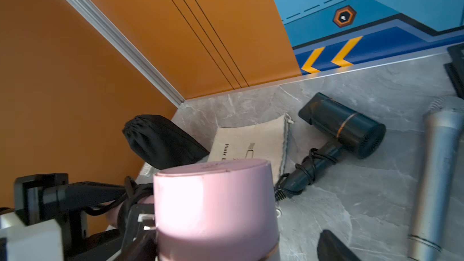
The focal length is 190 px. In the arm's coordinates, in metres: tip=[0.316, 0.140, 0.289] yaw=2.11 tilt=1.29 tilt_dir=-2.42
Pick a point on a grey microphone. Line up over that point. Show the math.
Grey microphone: at (445, 118)
Going straight down, the gripper lands at: (237, 240)
Gap right in the picture: about 0.214 m
Gap up in the picture: about 0.178 m
Picture right, in the arm's axes = (cos(yaw), sin(yaw)) = (cos(2.11), sin(2.11)) = (-0.513, 0.858)
Picture up, in the arm's axes = (-sin(yaw), cos(yaw)) = (-0.858, -0.513)
Move = gap right * picture right + gap up * picture up = 0.214 * (-0.513, 0.858) + 0.178 * (-0.858, -0.513) = (-0.263, 0.092) m
New position = tip + move = (0.316, 0.140) + (-0.263, 0.092) = (0.053, 0.232) m
Length of the move = sqrt((-0.263)^2 + 0.092^2) = 0.279 m
Lined up to begin with (within 0.02 m)? 0.279 >= 0.02, so no
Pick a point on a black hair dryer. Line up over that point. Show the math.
Black hair dryer: at (354, 130)
Going straight down, the gripper lands at: (237, 240)
Gap right in the picture: about 0.102 m
Gap up in the picture: about 0.196 m
Picture right, in the arm's axes = (cos(yaw), sin(yaw)) = (cos(2.11), sin(2.11)) = (-0.513, 0.858)
Picture up, in the arm's axes = (-sin(yaw), cos(yaw)) = (-0.858, -0.513)
Move = gap right * picture right + gap up * picture up = 0.102 * (-0.513, 0.858) + 0.196 * (-0.858, -0.513) = (-0.220, -0.013) m
New position = tip + move = (0.316, 0.140) + (-0.220, -0.013) = (0.096, 0.127) m
Length of the move = sqrt((-0.220)^2 + (-0.013)^2) = 0.220 m
Lined up to begin with (within 0.02 m)? 0.220 >= 0.02, so no
